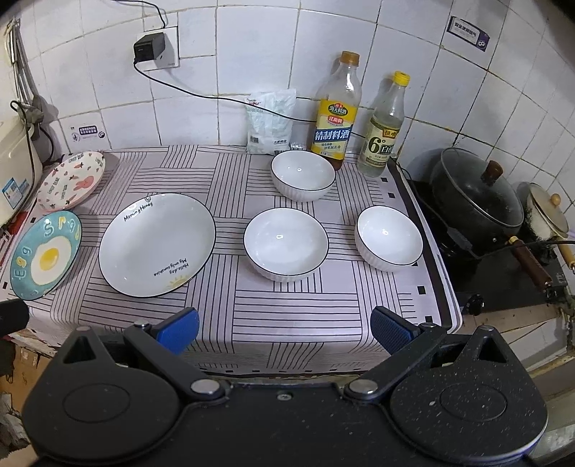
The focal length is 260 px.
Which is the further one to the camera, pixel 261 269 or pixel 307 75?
pixel 307 75

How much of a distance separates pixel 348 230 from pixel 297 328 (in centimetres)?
20.9

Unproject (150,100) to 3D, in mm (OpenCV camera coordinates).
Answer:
(-299, -333, 475)

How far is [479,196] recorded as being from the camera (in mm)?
549

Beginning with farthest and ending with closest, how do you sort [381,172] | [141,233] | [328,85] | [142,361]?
[381,172]
[328,85]
[141,233]
[142,361]

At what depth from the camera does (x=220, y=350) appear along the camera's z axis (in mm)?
367

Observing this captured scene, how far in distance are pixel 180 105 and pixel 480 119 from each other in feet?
2.478

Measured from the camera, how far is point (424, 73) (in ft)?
1.420

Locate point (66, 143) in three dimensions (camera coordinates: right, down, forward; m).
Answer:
(-0.603, -0.293, 0.511)

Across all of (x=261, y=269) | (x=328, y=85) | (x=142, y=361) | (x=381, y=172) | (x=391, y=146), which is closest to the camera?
(x=142, y=361)

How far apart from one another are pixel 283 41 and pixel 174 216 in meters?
0.392

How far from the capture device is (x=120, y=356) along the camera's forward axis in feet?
0.253

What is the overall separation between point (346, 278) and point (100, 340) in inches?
15.20

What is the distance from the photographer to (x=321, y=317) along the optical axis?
379 millimetres

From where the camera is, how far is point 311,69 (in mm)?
451

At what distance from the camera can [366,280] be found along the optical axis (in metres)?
0.422

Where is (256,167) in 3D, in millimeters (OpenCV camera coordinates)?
(-59, -174, 551)

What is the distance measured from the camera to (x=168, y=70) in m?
0.424

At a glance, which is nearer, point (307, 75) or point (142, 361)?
point (142, 361)

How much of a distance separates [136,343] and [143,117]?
2.033 ft

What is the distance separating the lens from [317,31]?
378 millimetres

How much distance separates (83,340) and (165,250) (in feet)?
1.179

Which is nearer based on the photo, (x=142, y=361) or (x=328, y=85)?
(x=142, y=361)
